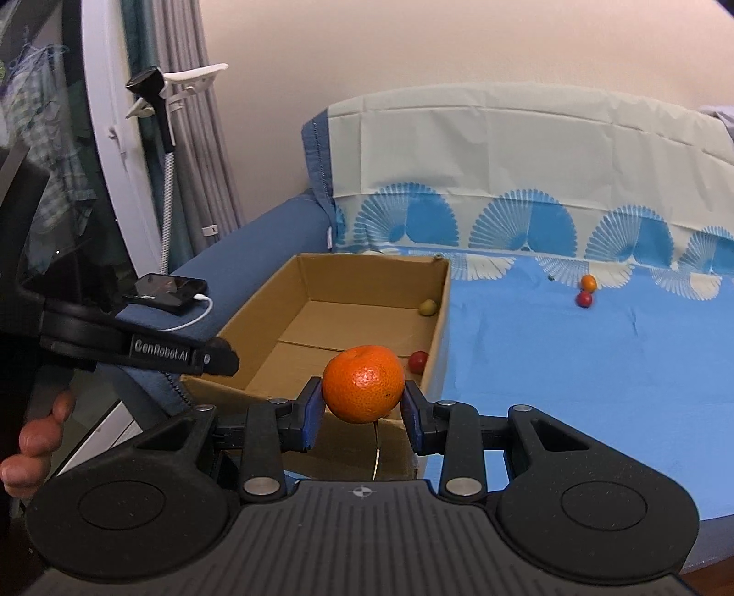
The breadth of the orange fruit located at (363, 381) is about 1.3 inches.
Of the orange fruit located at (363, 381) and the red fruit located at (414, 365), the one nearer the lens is the orange fruit.
